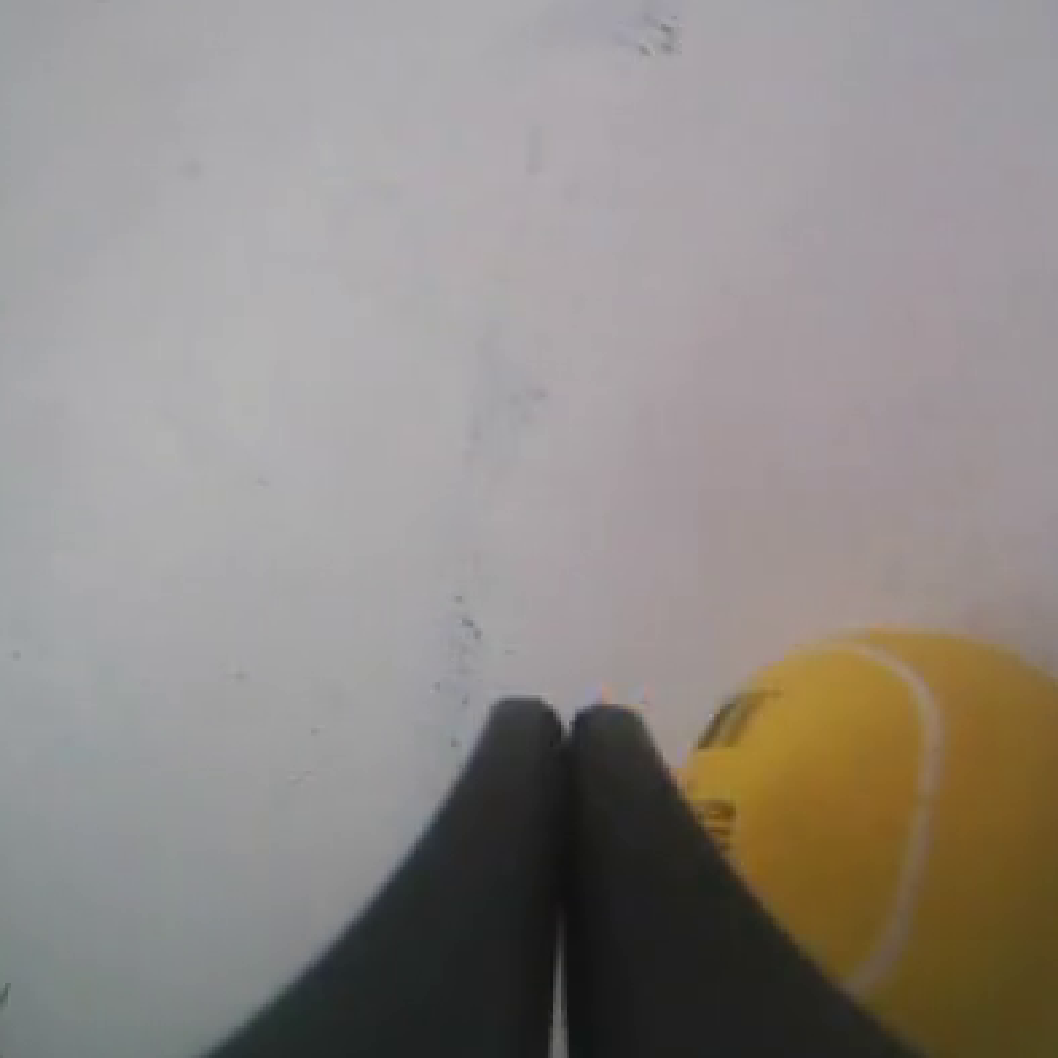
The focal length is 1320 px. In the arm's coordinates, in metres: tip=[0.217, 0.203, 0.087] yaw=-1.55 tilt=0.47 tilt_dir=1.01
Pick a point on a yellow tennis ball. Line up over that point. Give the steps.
Yellow tennis ball: at (925, 806)
Spot straight below the gripper: (759, 628)
Offset right in the image ≈ 0.029 m
Offset up in the image ≈ -0.006 m
Image right, in the arm's axes = (cos(yaw), sin(yaw)) = (cos(-1.55), sin(-1.55)) = (0.021, -1.000)
Image up, in the arm's axes = (-sin(yaw), cos(yaw)) = (1.000, 0.021)
Move = offset right × image right + offset up × image up = 0.029 × (0.021, -1.000) + (-0.006) × (1.000, 0.021) = (-0.005, -0.029) m
Goal = tip + move = (0.217, 0.203) + (-0.005, -0.029) = (0.212, 0.174) m
Length of the move = √((-0.005)² + (-0.029)²) = 0.029 m
Already lined up (within 0.02 m)? 0.029 ≥ 0.02, so no
